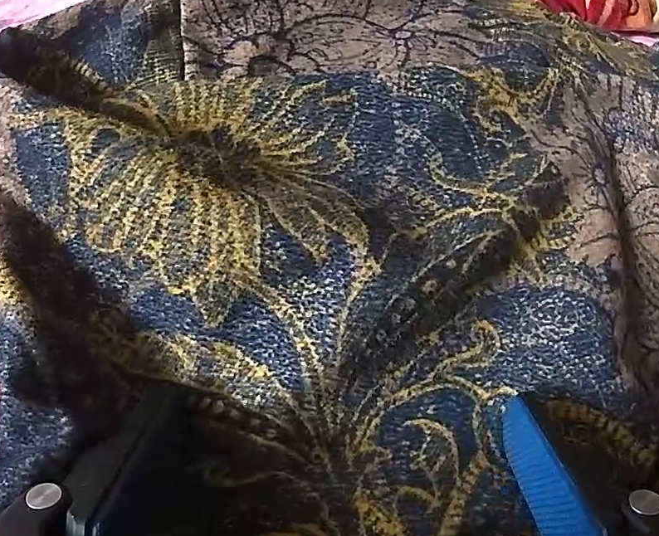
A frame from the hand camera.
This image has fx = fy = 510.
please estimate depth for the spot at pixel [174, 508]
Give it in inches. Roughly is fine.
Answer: 4 inches.
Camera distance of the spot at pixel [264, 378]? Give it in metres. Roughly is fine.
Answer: 0.11 metres.
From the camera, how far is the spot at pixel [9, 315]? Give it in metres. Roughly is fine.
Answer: 0.10 metres.
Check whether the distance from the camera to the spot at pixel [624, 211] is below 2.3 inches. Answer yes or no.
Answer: No.
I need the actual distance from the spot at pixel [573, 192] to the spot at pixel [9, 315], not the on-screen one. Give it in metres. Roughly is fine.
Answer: 0.15 metres.
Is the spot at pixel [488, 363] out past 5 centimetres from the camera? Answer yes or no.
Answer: Yes.
